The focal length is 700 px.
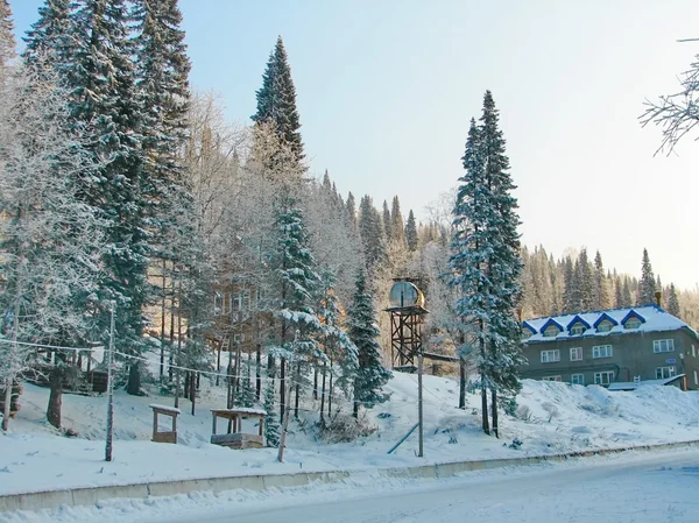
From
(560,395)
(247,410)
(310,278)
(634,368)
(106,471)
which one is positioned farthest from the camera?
(634,368)

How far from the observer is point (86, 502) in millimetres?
15555

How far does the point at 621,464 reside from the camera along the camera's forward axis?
31547 millimetres

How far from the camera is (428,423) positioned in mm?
38656

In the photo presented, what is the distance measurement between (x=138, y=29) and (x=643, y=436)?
4057 centimetres

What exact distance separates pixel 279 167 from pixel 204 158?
273 inches

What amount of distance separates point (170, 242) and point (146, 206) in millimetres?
2737

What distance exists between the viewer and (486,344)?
120ft

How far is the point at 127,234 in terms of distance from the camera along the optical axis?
33.0m

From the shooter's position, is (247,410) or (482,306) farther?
(482,306)

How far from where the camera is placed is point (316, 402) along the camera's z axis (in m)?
42.0

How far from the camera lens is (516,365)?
3803cm

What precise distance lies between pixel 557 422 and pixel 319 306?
1874 centimetres

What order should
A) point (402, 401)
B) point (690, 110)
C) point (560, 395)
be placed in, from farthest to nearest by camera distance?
point (560, 395)
point (402, 401)
point (690, 110)

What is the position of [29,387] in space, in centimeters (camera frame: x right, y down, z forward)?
(-1451, 571, 3155)

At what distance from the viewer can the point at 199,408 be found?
3666cm

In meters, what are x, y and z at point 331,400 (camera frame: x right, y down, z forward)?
(-1.07, 8.22, 41.22)

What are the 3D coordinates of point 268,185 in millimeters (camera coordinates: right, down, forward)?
(-5282, -4940, 45344)

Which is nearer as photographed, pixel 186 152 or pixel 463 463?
pixel 463 463

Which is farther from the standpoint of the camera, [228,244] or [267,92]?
[267,92]

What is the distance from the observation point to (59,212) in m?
26.2

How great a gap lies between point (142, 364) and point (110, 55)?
15.2 meters

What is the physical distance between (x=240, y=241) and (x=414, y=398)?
49.9 feet
